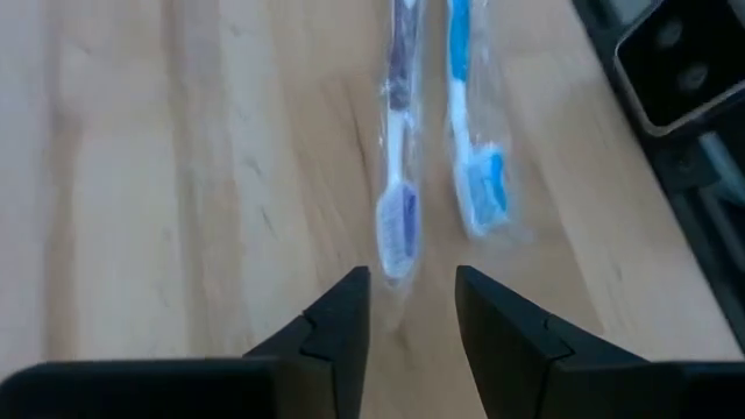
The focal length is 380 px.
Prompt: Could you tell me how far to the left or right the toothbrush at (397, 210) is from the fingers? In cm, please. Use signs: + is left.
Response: +0.2

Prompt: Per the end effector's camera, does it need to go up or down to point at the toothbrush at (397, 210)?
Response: up

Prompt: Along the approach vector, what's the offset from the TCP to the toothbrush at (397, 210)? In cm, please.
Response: 3.2

